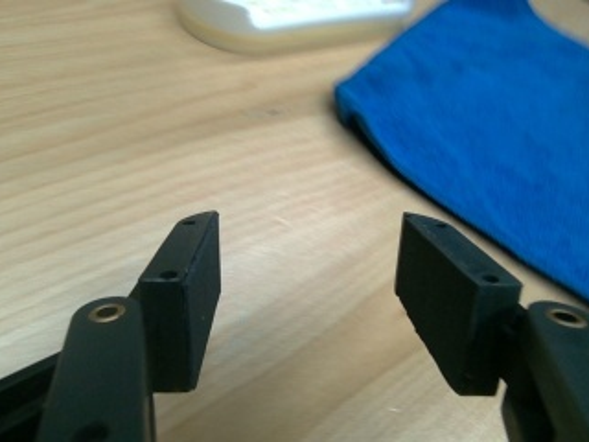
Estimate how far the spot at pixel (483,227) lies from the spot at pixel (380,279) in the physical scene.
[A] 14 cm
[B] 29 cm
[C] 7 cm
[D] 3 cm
C
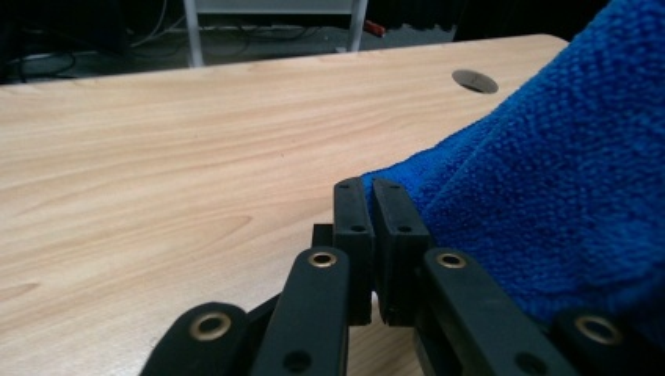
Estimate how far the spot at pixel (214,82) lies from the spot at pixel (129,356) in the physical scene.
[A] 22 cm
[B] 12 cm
A
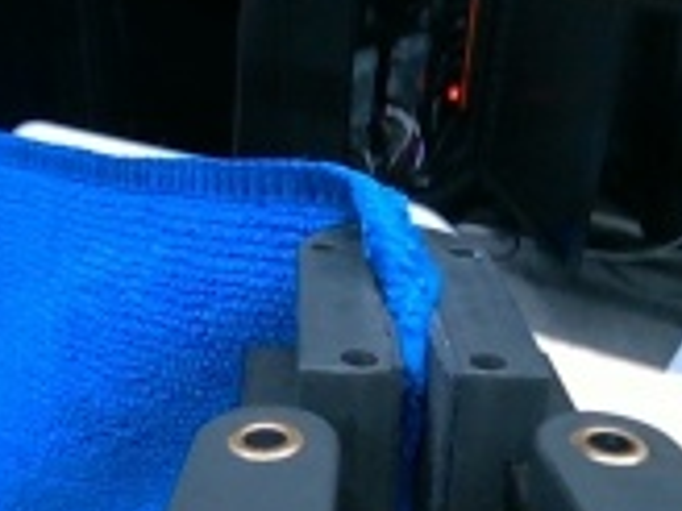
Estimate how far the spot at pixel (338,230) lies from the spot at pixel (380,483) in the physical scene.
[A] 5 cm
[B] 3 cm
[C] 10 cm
A
